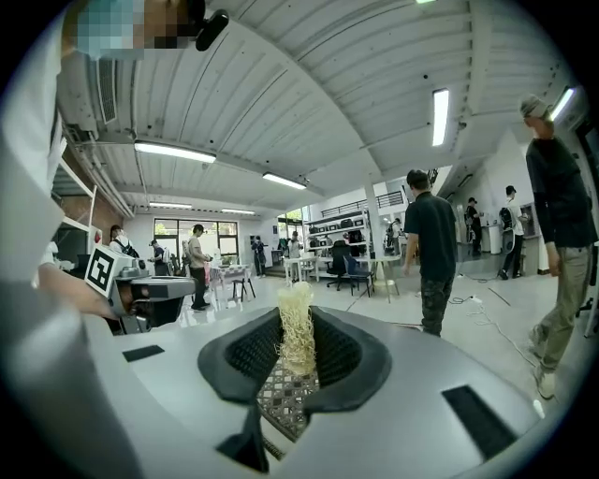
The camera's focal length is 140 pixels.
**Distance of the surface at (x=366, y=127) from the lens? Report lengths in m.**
roughly 1.849 metres

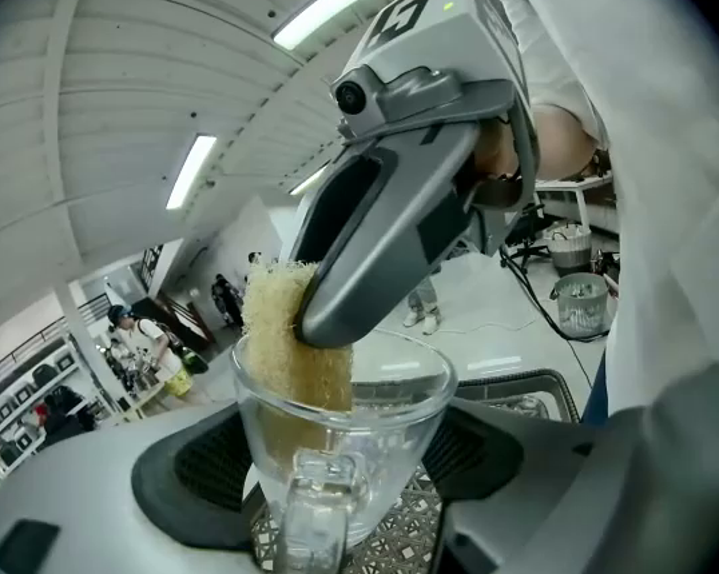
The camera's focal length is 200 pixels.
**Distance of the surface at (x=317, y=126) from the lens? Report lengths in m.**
roughly 2.649 metres

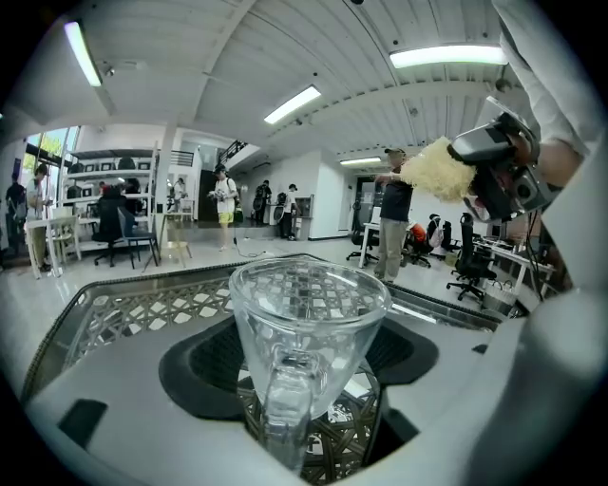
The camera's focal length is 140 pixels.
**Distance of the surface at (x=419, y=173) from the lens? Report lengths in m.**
roughly 0.089 metres

